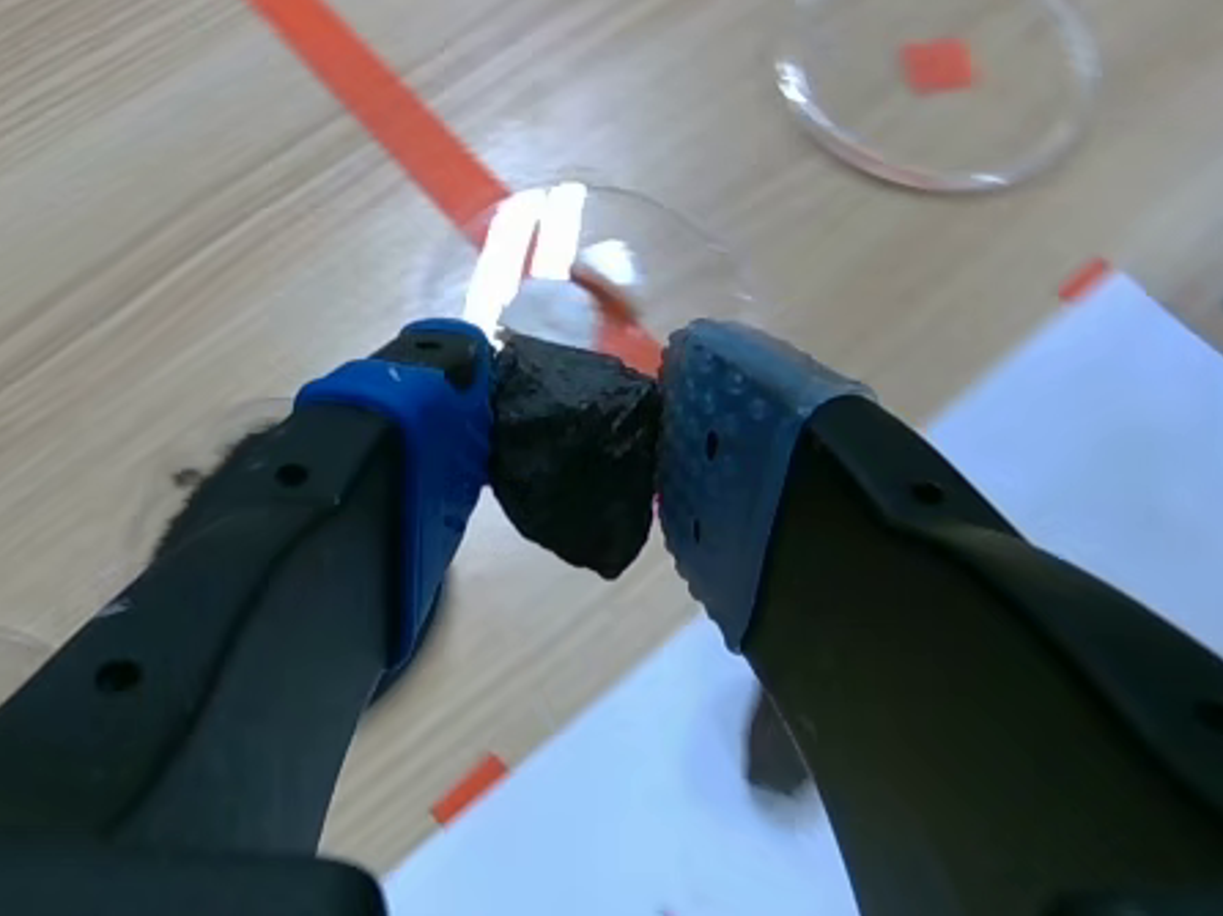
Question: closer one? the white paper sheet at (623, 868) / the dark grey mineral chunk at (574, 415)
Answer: dark grey mineral chunk

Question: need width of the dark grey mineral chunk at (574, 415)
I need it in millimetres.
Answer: 21

